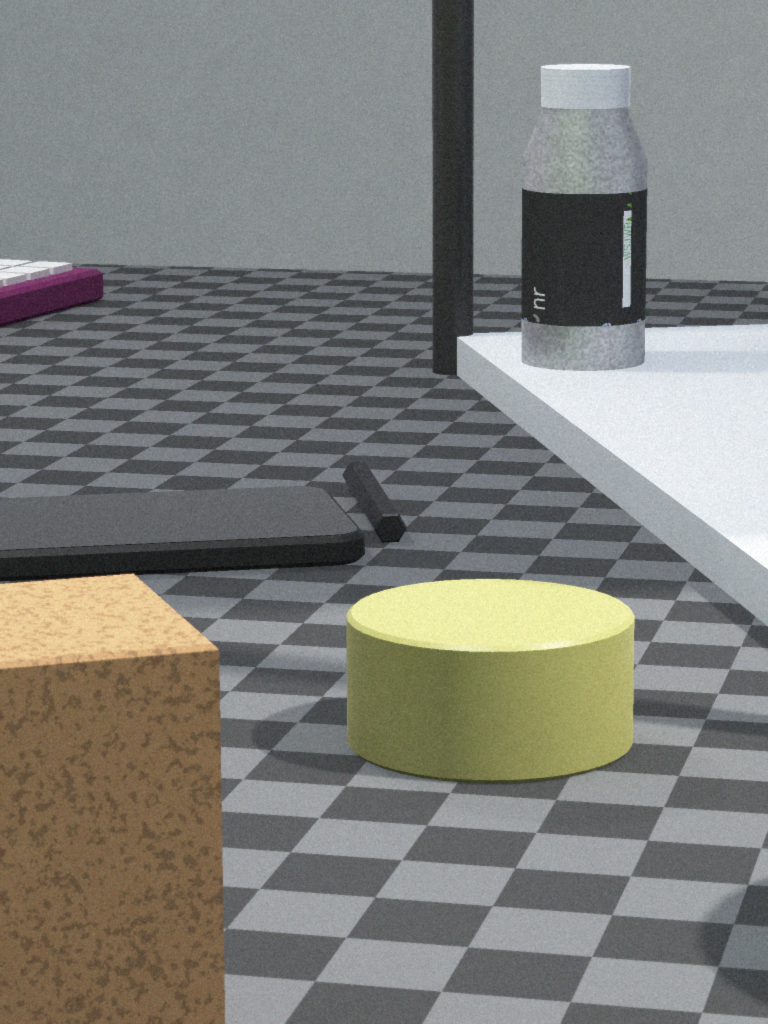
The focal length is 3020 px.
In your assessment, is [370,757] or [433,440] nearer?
[370,757]

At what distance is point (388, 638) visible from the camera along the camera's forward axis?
1.986 ft

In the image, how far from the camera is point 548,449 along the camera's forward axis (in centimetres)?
95.2

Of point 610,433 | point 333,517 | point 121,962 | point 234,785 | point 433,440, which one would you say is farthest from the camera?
point 433,440

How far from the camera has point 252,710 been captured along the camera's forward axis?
656 millimetres

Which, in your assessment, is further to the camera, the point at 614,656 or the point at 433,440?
the point at 433,440

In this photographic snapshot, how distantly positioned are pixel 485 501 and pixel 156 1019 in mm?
455

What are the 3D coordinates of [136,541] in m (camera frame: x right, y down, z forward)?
(-0.064, 0.008, 0.785)

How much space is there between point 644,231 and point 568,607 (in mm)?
410

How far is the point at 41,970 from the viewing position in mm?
422

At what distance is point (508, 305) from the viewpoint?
1269 mm

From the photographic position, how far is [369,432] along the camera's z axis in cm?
98.2

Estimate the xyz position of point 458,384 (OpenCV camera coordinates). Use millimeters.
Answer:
(26, -45, 1073)

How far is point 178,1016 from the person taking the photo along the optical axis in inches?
16.93

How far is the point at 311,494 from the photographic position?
2.767 ft

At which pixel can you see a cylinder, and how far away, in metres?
(490, 680), 0.597 metres

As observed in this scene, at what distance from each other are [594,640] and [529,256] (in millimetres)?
429

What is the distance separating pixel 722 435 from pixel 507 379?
12.8cm
